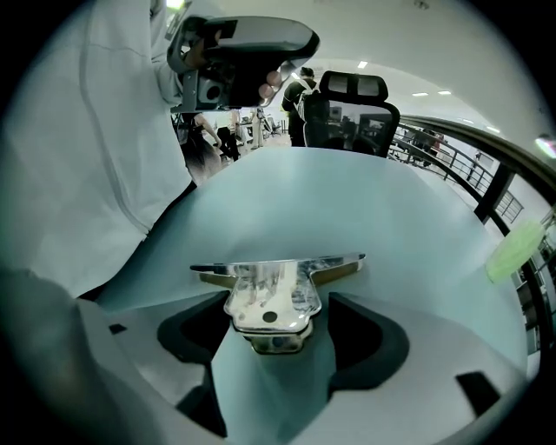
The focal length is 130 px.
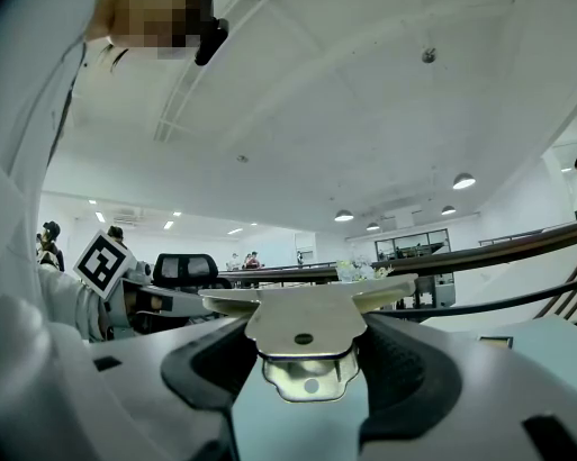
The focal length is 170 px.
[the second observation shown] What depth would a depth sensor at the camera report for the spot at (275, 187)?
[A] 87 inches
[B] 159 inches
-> B
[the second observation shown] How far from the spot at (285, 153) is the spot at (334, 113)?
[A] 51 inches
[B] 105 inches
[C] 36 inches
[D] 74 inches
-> A
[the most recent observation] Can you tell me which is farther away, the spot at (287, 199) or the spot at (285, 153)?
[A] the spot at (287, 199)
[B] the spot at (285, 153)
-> A
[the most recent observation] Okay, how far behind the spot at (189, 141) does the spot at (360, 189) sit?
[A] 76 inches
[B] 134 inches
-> A
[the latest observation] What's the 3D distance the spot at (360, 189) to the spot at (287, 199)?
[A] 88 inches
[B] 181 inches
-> A
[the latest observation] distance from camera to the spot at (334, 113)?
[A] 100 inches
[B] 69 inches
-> A
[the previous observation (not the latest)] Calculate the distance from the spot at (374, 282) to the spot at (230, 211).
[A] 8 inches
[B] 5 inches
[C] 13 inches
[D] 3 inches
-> A
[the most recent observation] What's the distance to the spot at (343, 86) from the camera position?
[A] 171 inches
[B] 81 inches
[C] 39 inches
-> B
